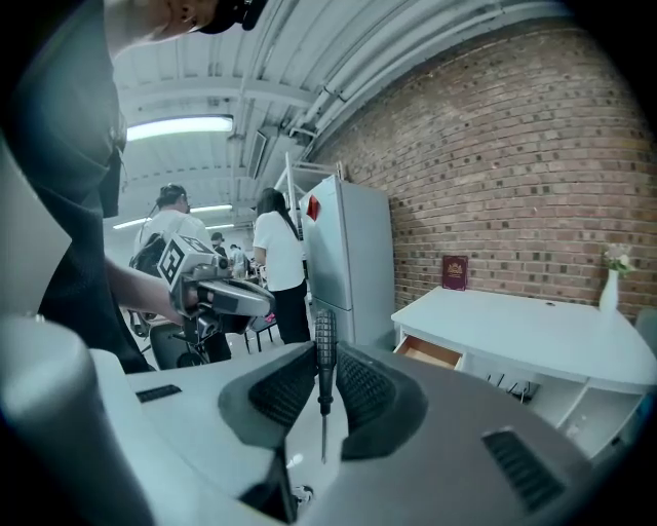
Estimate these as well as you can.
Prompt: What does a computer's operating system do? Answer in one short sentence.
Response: It manages the hardware and lets other programs run.

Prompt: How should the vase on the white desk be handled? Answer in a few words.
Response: Gently, keeping it upright

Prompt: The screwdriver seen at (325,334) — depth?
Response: Along the camera's viewing axis, the screwdriver seen at (325,334) is 114 millimetres out.

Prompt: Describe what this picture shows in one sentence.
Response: A gripper holds a screwdriver in a room with a brick wall, a white desk, a fridge and several people in the background.

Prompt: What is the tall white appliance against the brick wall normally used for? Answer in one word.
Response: Cooling

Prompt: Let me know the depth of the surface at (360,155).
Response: The z-distance from the camera to the surface at (360,155) is 1359 millimetres.

